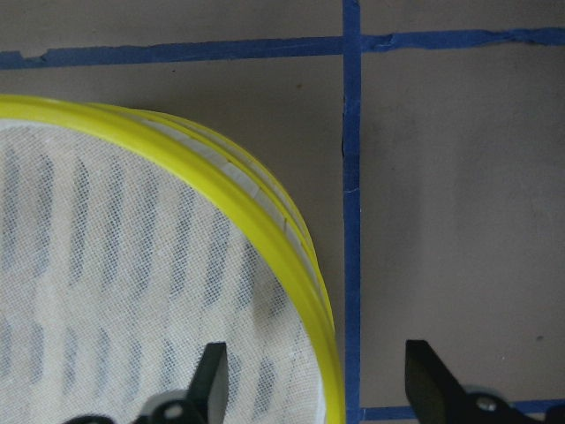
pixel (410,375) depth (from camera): 14.7 cm
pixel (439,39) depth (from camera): 23.1 cm
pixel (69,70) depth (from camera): 23.2 cm
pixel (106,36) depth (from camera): 22.9 cm
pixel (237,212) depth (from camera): 13.0 cm
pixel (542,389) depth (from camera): 27.8 cm
